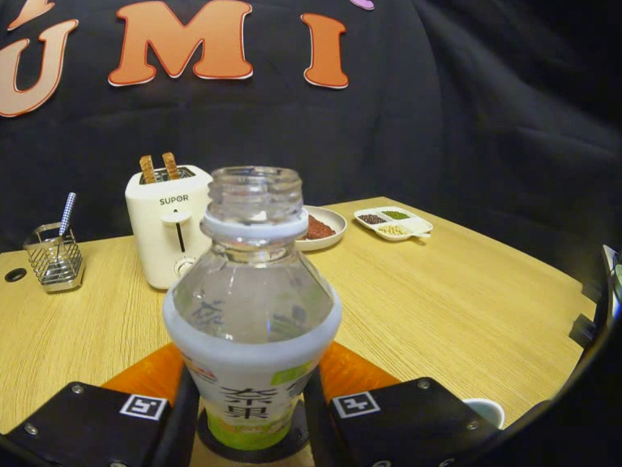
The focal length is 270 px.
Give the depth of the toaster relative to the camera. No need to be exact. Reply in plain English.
The depth is 265 mm.
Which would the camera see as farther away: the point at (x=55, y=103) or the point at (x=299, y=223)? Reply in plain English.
The point at (x=55, y=103) lies farther out.
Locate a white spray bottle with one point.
This photo doesn't show any white spray bottle.
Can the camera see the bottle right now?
Yes.
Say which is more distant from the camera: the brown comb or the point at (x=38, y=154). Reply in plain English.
There isn't a brown comb in this view.
